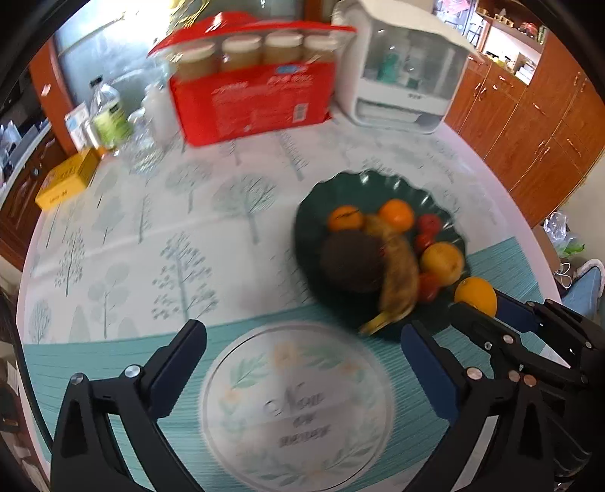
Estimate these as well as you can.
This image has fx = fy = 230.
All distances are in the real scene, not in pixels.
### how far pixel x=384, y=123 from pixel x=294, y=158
9.6 in

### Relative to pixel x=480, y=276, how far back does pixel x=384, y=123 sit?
5.8 in

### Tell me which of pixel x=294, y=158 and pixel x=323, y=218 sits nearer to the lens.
pixel x=323, y=218

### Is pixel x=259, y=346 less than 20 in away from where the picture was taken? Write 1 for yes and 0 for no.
1

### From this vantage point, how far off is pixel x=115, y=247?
10.3 in

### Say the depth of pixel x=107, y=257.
9.9 in

